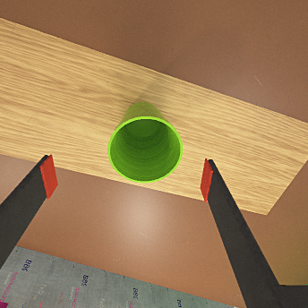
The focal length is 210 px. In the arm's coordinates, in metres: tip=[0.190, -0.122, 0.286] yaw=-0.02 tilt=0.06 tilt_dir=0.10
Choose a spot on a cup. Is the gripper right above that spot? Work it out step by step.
Cup: pixel (144, 145)
Going straight down, the gripper lands at: (132, 94)
Gap right in the picture ≈ 0.020 m
Gap up in the picture ≈ -0.076 m
Picture right, in the arm's axes = (cos(yaw), sin(yaw)) = (cos(-0.02), sin(-0.02)) = (1.000, -0.020)
Picture up, in the arm's axes = (-sin(yaw), cos(yaw)) = (0.020, 1.000)
Move = gap right · picture right + gap up · picture up = 0.020 · (1.000, -0.020) + (-0.076) · (0.020, 1.000) = (0.018, -0.076) m
Target = tip + move = (0.190, -0.122) + (0.018, -0.076) = (0.208, -0.198) m
Distance to move = √(0.018² + (-0.076)²) = 0.078 m
Lined up (within 0.02 m)? 0.078 ≥ 0.02, so no
